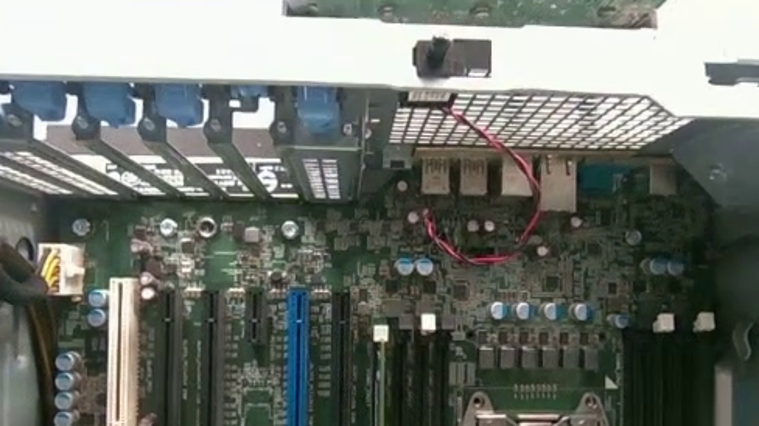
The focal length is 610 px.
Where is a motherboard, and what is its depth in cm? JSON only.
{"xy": [288, 380], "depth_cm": 29.0}
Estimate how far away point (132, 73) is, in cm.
14.8
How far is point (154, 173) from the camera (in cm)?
24.0
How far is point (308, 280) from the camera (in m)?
0.30
